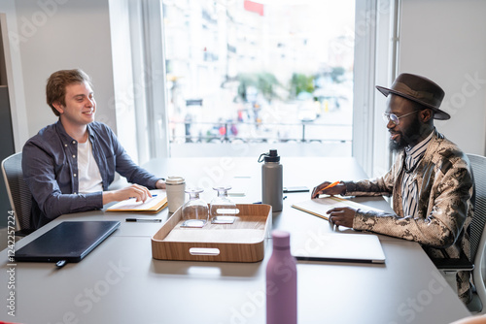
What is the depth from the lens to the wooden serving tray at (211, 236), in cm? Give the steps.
Edge pixels: (154, 233), (269, 233)
True size parallel to the image plane ~ 36.1 cm
Apparent size = 269 - 154 = 115 px
Focal length ~ 450 px
Distance from the camera = focal length * true size / apparent size = 450 * 36.1 / 115 = 141.3 cm
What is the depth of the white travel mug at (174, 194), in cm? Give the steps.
Edge pixels: (172, 176), (173, 213)
True size parallel to the image plane ~ 14.7 cm
Apparent size = sqrt((173 - 172)**2 + (213 - 176)**2) = 37 px
Distance from the camera = focal length * true size / apparent size = 450 * 14.7 / 37 = 178.8 cm
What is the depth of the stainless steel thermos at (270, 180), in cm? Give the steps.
Edge pixels: (269, 149), (275, 212)
True size parallel to the image plane ~ 24.6 cm
Apparent size = sqrt((275 - 269)**2 + (212 - 149)**2) = 63 px
Distance from the camera = focal length * true size / apparent size = 450 * 24.6 / 63 = 175.7 cm
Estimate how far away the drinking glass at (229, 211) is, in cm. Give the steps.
Edge pixels: (224, 186), (224, 223)
True size parallel to the image plane ~ 13.5 cm
Apparent size = 223 - 186 = 37 px
Distance from the camera = focal length * true size / apparent size = 450 * 13.5 / 37 = 164.2 cm
